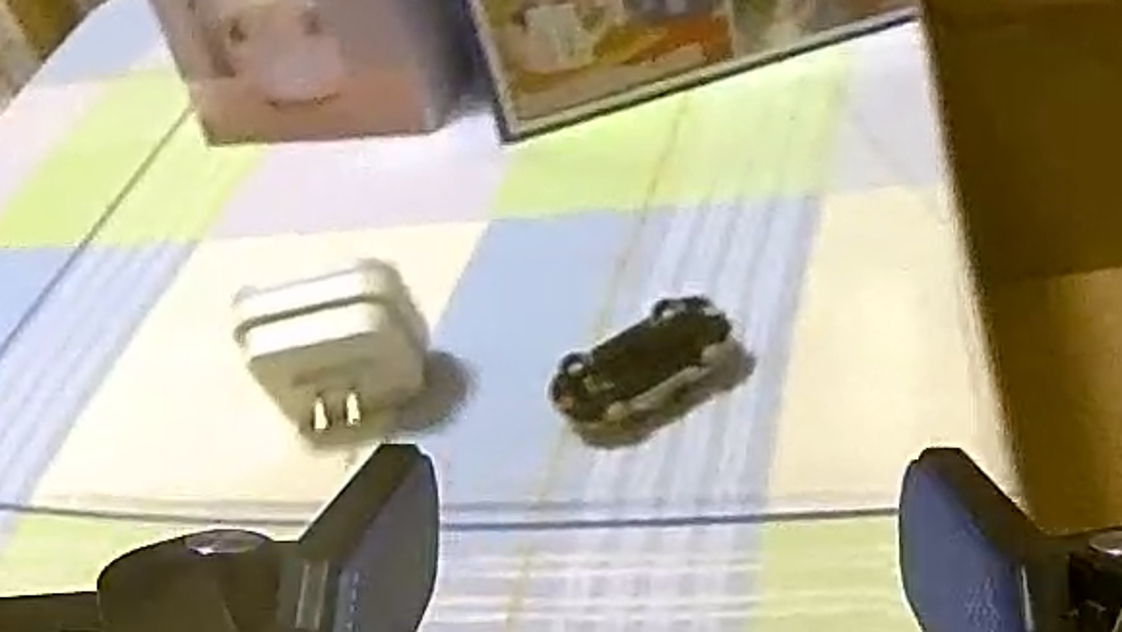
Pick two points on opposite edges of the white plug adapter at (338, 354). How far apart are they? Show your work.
Actual size: about 6.6 cm
Edges: (252, 378), (430, 329)
Size in pixels = sqrt((430 - 252)^2 + (378 - 329)^2) = 185 px
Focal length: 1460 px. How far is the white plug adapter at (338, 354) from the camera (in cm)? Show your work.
Depth = focal length * actual size / size in pixels = 1460 * 6.6 / 185 = 52.1 cm
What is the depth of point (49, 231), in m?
0.687
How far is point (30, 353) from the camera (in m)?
0.605
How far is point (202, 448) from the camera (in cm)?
53.1
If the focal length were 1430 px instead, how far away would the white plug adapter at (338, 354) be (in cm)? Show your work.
Depth = focal length * actual size / size in pixels = 1430 * 6.6 / 185 = 51.0 cm
